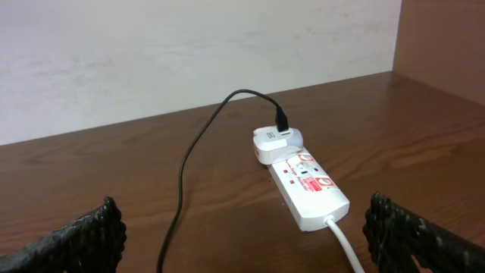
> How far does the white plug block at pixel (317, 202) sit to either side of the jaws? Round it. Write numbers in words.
Right: nine centimetres.
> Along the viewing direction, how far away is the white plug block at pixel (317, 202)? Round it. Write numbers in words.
Twenty-eight centimetres.
